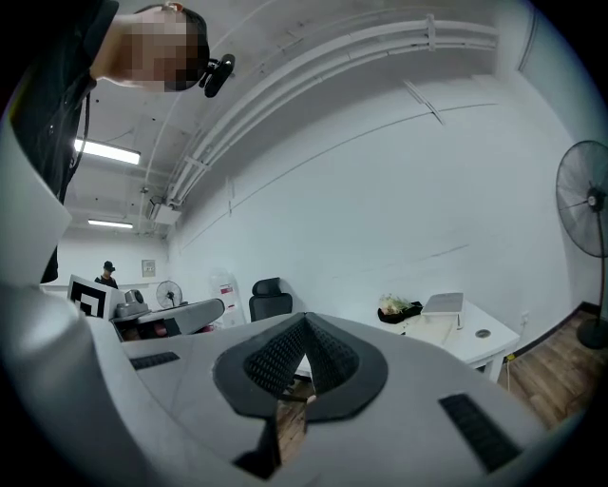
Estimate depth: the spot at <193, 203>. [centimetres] 274.3 centimetres.
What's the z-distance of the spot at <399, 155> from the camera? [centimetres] Roughly 88.5 centimetres.
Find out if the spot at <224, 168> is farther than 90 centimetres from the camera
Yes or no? Yes
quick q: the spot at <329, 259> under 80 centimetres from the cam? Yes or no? No
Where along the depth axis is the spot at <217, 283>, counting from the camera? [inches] Depth: 62.4 inches.
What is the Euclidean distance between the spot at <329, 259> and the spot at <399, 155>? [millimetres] They're about 997 millimetres apart.
